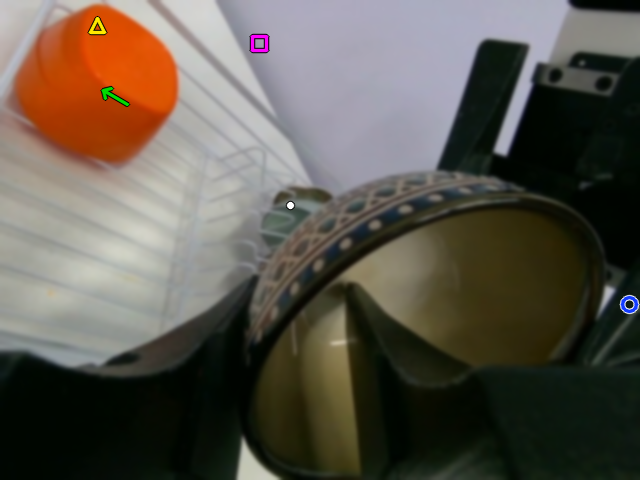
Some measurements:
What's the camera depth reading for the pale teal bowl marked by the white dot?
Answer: 48.7cm
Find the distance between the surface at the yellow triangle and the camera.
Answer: 29.4cm
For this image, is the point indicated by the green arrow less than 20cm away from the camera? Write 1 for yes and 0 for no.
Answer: 0
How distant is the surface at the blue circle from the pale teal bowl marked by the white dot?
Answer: 39.0cm
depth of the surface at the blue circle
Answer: 12.8cm
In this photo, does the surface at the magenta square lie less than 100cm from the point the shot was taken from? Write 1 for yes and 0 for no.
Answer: 1
